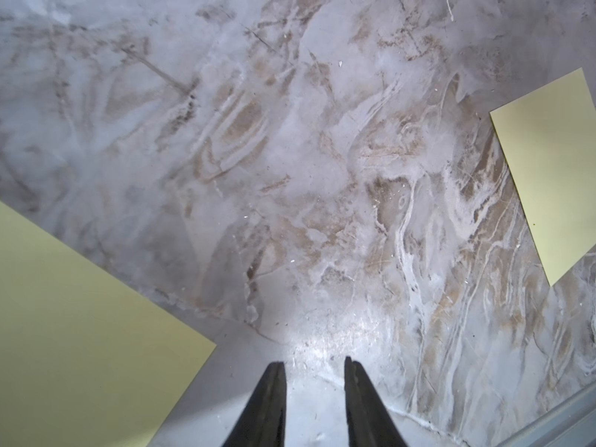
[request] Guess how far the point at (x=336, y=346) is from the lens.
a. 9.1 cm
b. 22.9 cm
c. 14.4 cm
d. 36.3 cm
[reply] c.
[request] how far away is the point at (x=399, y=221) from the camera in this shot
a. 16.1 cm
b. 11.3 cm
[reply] a.
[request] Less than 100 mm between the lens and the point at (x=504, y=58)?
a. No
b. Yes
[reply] a.
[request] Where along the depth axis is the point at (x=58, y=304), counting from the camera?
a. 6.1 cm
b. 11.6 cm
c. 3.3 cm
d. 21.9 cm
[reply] b.
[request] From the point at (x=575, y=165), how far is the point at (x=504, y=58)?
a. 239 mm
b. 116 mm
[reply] b.
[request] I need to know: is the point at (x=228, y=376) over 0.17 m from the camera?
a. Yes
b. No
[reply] b.
